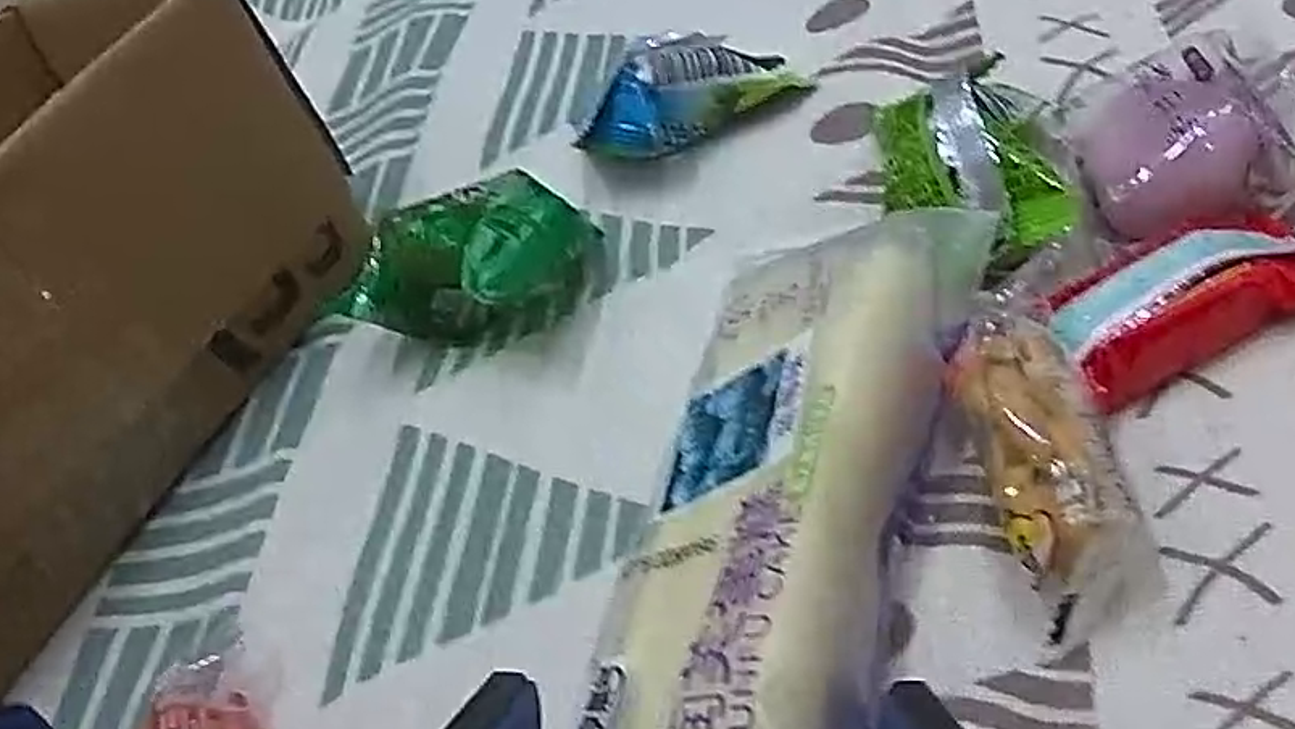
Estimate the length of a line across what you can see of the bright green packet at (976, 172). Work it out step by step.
Real size ≈ 3.4 cm
Edges: (889, 210), (1040, 145)
Size in pixels = √((1040 − 889)² + (210 − 145)²) = 164 px
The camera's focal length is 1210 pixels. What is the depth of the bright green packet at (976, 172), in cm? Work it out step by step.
Depth = focal length × real size / size in pixels = 1210 × 3.4 / 164 = 25.1 cm
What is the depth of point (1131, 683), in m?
0.17
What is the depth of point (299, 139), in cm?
29.6
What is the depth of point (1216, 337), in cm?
20.7
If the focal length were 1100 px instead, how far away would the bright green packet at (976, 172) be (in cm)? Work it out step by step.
Depth = focal length × real size / size in pixels = 1100 × 3.4 / 164 = 22.8 cm
